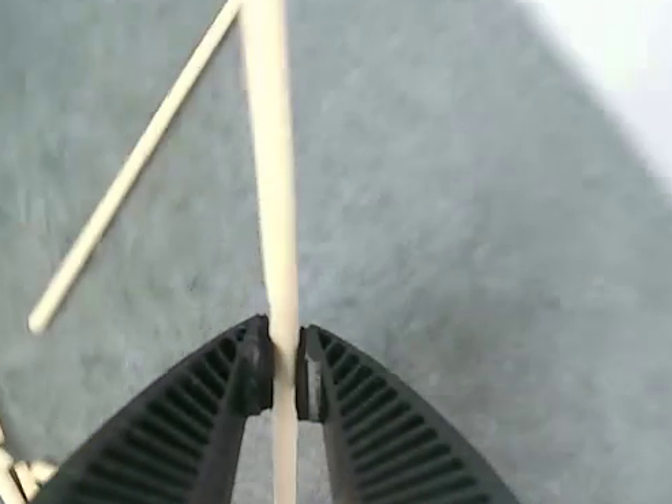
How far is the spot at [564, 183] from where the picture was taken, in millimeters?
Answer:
Somewhere near 310 mm.
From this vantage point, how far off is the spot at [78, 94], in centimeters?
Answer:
About 25.1 cm from the camera.
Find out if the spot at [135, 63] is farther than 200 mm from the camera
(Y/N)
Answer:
Y
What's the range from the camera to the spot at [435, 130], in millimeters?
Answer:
I'd estimate 294 mm.
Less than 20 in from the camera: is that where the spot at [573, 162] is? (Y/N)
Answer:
Y
